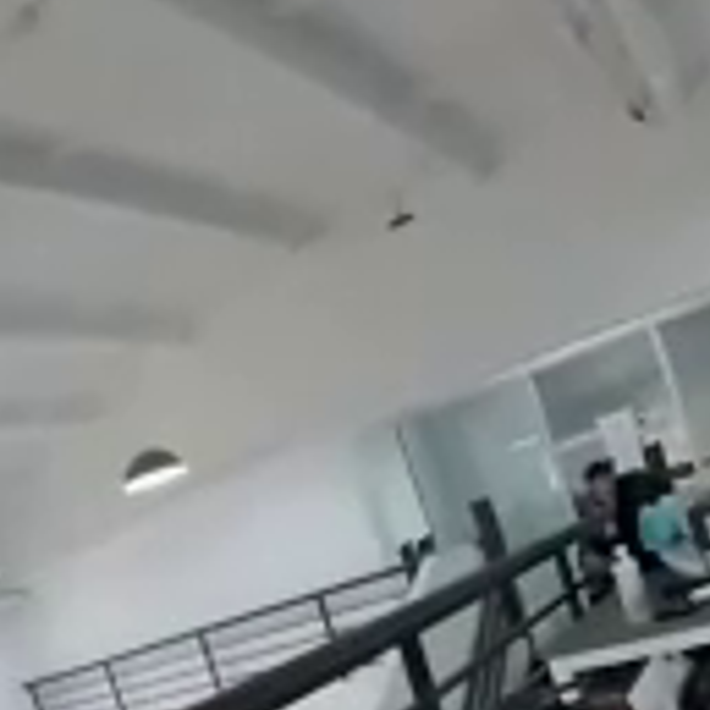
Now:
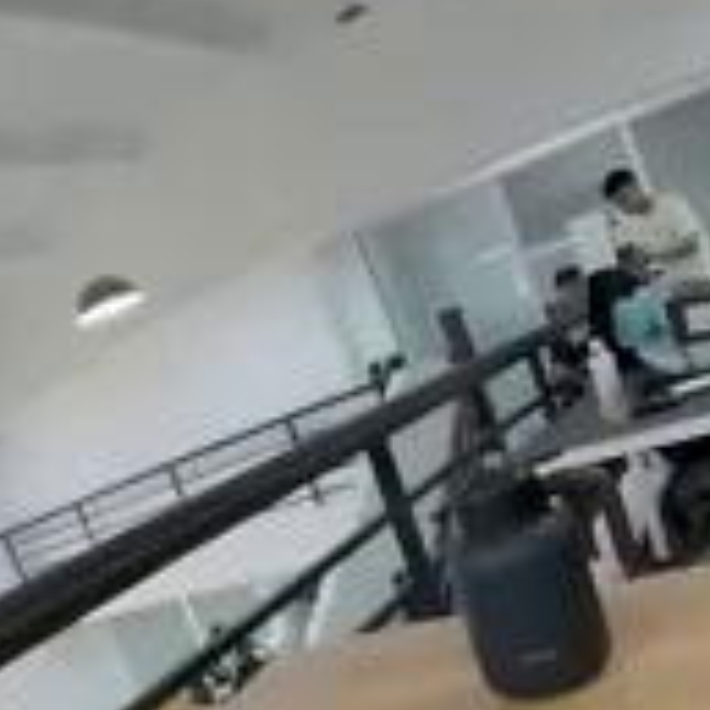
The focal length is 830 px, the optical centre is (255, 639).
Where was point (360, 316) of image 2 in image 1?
[394, 502]
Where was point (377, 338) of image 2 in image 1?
[408, 522]
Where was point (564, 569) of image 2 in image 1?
out of view
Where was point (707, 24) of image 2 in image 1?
out of view
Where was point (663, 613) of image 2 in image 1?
out of view
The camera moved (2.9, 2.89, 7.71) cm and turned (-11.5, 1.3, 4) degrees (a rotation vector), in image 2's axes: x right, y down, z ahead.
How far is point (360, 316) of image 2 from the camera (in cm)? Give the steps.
In image 1: (394, 502)
Lens distortion: too large to triangulate
Depth: about 585.1 cm
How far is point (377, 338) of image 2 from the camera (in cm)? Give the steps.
In image 1: (408, 522)
Lens distortion: too large to triangulate
Depth: about 586.8 cm
